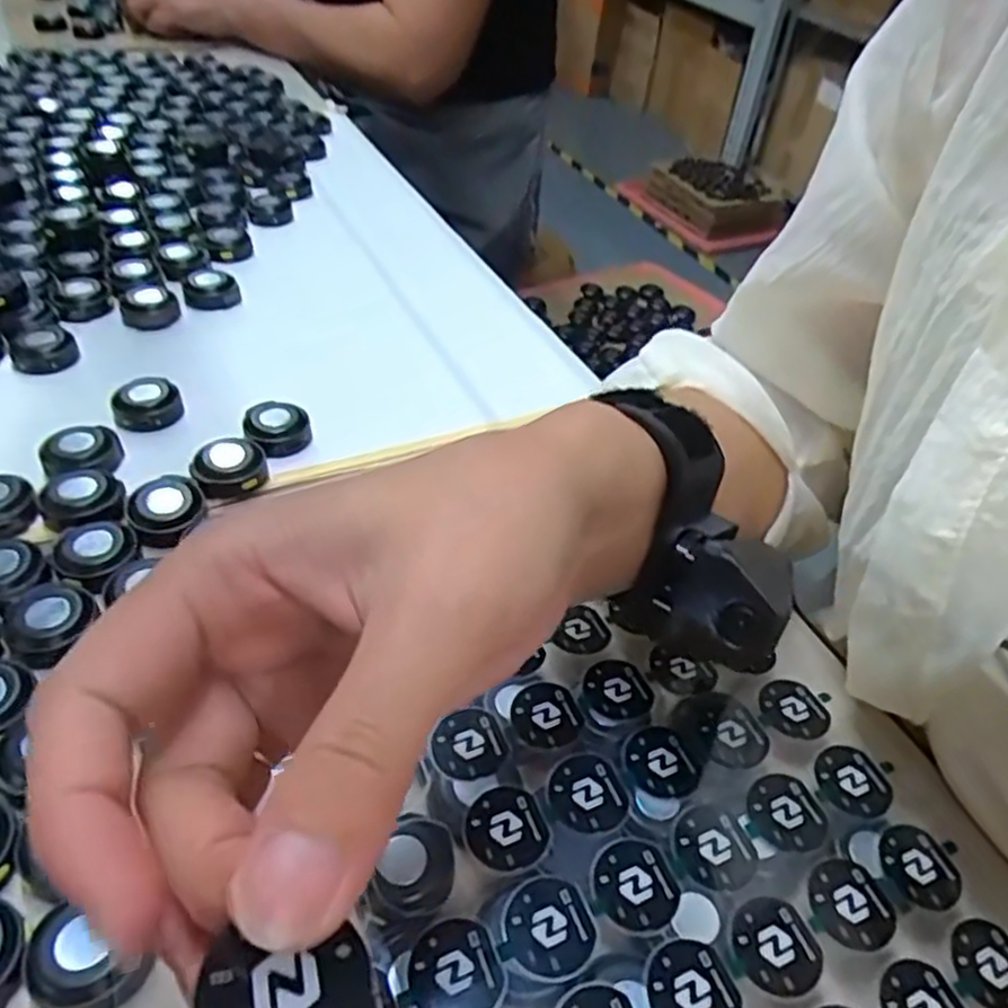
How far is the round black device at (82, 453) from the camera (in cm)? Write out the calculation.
Edge pixels: (38, 453), (123, 448)
Real span ~ 3.6 cm
Span in pixels = sqrt((123 - 38)**2 + (453 - 448)**2) = 85 px
Focal length ~ 780 px
Depth = focal length * real span / span in pixels = 780 * 3.6 / 85 = 33.0 cm
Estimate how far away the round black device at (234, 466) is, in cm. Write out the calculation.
Edge pixels: (189, 471), (268, 471)
Real span ~ 3.4 cm
Span in pixels = 268 - 189 = 79 px
Depth = focal length * real span / span in pixels = 780 * 3.4 / 79 = 33.6 cm
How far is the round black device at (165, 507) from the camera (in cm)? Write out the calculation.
Edge pixels: (125, 511), (205, 511)
Real span ~ 3.2 cm
Span in pixels = 205 - 125 = 80 px
Depth = focal length * real span / span in pixels = 780 * 3.2 / 80 = 31.2 cm
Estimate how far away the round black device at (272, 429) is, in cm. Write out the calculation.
Edge pixels: (242, 429), (311, 429)
Real span ~ 3.1 cm
Span in pixels = 311 - 242 = 69 px
Depth = focal length * real span / span in pixels = 780 * 3.1 / 69 = 35.0 cm
